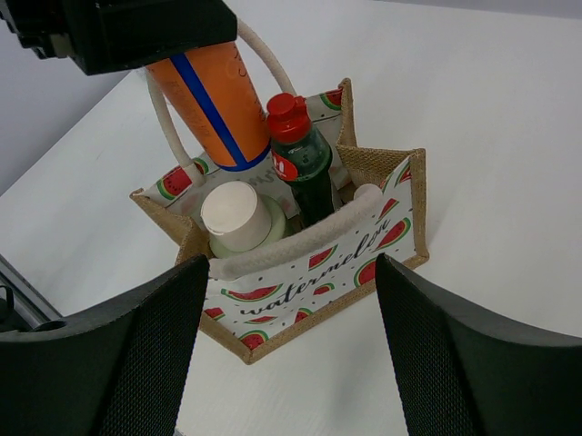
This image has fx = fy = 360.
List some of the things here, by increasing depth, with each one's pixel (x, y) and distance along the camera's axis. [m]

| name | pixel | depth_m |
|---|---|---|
| green bottle | [302, 157] | 0.265 |
| watermelon print bag | [257, 302] | 0.273 |

